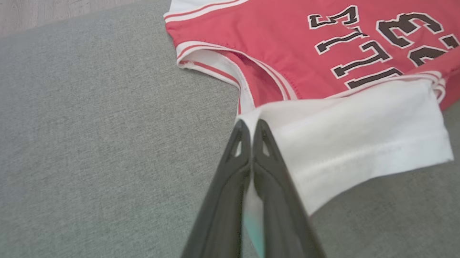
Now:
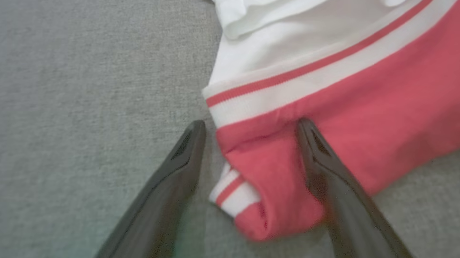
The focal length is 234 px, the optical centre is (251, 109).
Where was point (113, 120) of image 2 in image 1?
[164, 170]
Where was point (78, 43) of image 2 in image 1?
[114, 122]
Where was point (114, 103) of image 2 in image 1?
[160, 159]
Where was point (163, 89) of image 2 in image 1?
[187, 143]
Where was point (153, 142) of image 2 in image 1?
[193, 176]
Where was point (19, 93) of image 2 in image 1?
[91, 167]
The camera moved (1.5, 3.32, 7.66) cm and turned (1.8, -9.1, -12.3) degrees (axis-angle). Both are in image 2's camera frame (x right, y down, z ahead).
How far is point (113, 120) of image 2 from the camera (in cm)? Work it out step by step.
Same point in image 1: (164, 170)
Lens distortion: small
Without the rotation = (164, 170) rotated by (-1.8, 9.1, 12.3) degrees = (192, 159)
Shift in x = 192 − 113 = 79 px
Pixels from centre = 192 − 251 = -59 px
Depth = (focal length × move right − pixels from centre × move ahead) ÷ shift = (234 × 1.5 − (-59) × 7.66) ÷ 79 = (351 − (-451.94)) ÷ 79 = 802.94 ÷ 79 = 10.2 cm
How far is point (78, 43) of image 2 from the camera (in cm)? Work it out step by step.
Same point in image 1: (114, 122)
Lens distortion: small
Without the rotation = (114, 122) rotated by (-1.8, 9.1, 12.3) degrees = (159, 105)
Shift in x = 159 − 78 = 81 px
Pixels from centre = 159 − 251 = -92 px
Depth = (focal length × move right − pixels from centre × move ahead) ÷ shift = (234 × 1.5 − (-92) × 7.66) ÷ 81 = (351 − (-704.72)) ÷ 81 = 1055.72 ÷ 81 = 13.0 cm
